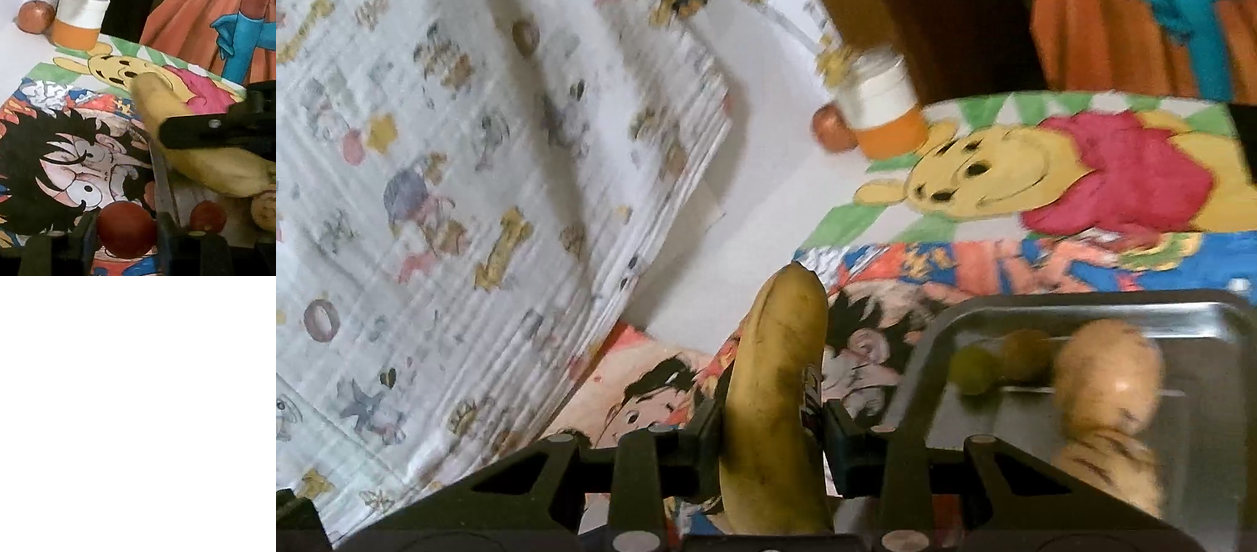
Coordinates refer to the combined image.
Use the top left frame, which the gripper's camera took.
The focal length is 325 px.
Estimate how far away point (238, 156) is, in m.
0.18
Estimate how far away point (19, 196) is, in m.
0.23
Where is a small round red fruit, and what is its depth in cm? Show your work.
Position in the image: (125, 223)
Edges: (125, 201), (127, 259)
Span in the image = sqrt((127 - 125)**2 + (259 - 201)**2) = 58 px
True span ~ 2.7 cm
Depth = focal length * true span / span in the image = 325 * 2.7 / 58 = 15.1 cm
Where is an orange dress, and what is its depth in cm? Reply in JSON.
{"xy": [273, 63], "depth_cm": 80.2}
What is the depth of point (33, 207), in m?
0.23
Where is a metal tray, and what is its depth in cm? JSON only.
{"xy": [165, 189], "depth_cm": 27.6}
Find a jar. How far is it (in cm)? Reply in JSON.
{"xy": [82, 21], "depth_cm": 48.3}
